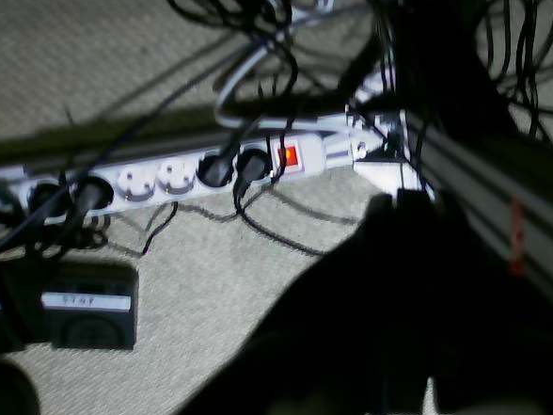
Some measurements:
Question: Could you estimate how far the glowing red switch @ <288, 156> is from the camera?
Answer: Approximately 63.2cm

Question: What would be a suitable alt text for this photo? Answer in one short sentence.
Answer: A white power strip with black plugs and tangled cables lies on a carpeted floor near a labelled black box.

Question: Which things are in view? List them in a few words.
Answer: Power strip, plugs, cables, red switch, black box, carpet

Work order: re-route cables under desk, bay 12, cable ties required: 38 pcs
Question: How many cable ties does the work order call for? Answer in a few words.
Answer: 38 pcs

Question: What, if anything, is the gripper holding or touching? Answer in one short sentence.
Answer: The gripper is too dark to make out, and nothing can be clearly seen in its grasp.

